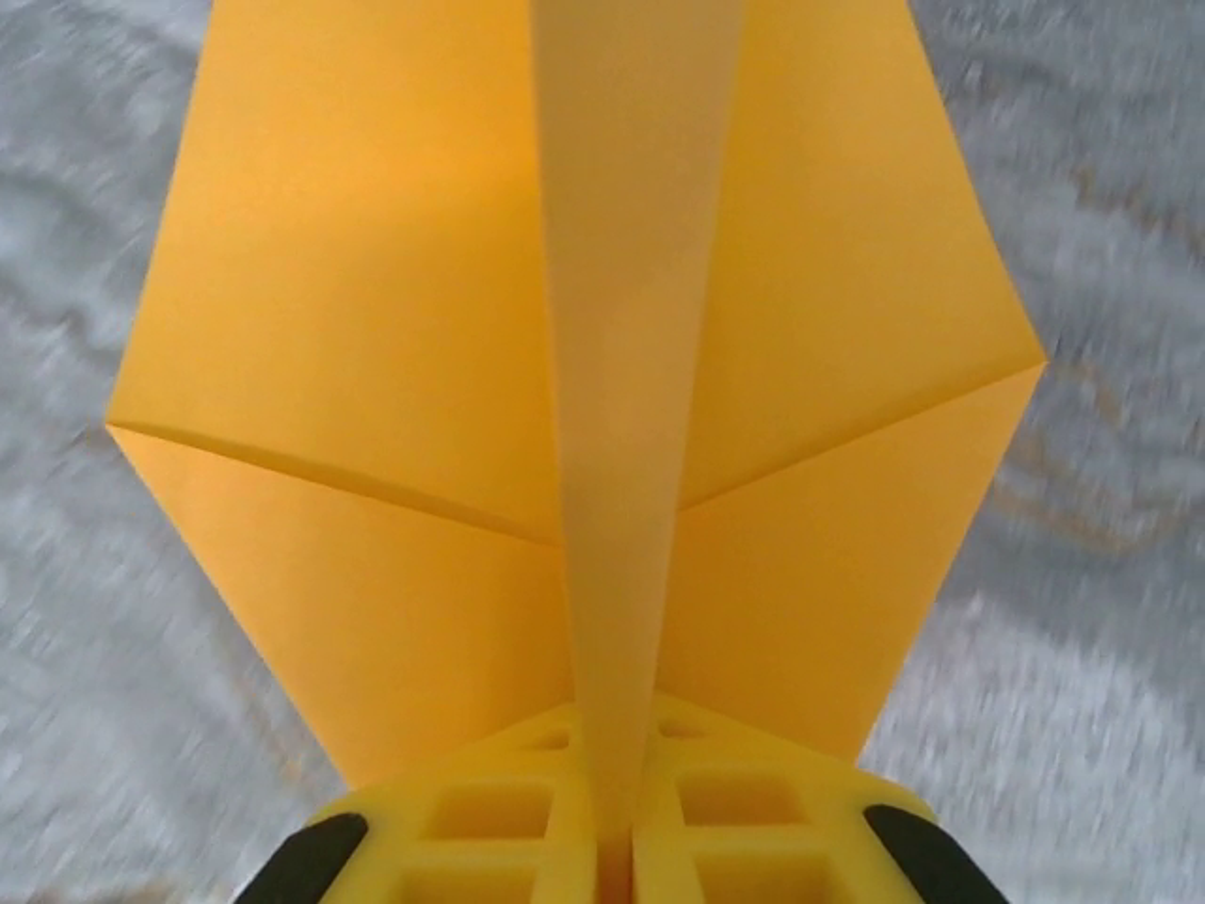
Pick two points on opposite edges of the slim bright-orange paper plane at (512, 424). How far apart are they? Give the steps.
True size ~ 11.9 cm
Opposite edges: (110, 424), (1013, 424)
Size in the image = 1013 - 110 = 903 px
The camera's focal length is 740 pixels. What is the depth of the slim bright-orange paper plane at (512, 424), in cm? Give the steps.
Depth = focal length * true size / size in the image = 740 * 11.9 / 903 = 9.8 cm
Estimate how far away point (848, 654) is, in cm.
10.1
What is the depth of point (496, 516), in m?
0.096
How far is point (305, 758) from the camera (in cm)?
12.6
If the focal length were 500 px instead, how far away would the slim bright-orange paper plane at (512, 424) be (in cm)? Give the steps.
Depth = focal length * true size / size in the image = 500 * 11.9 / 903 = 6.6 cm
